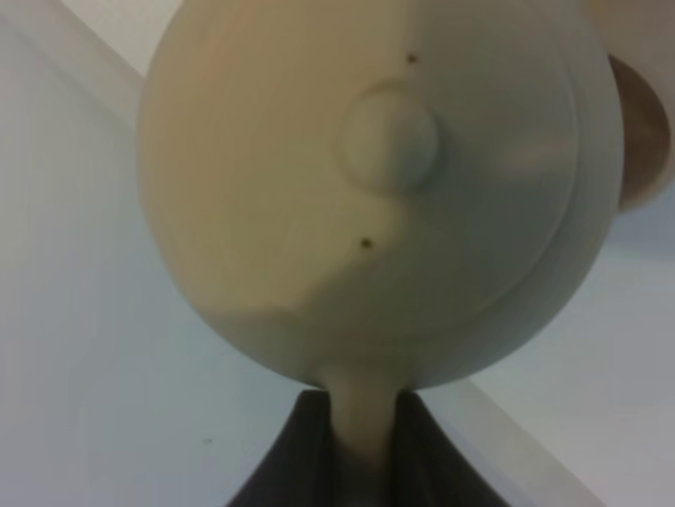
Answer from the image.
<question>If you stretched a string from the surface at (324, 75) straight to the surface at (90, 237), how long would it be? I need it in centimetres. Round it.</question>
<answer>27 cm</answer>
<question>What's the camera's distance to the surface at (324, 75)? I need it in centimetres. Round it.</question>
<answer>10 cm</answer>
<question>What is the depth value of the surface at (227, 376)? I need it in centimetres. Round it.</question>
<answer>34 cm</answer>
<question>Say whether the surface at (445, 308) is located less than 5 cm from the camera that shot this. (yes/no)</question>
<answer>no</answer>
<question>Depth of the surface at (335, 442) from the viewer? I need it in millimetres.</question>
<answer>107 mm</answer>
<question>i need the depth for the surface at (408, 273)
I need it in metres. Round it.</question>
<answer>0.11 m</answer>
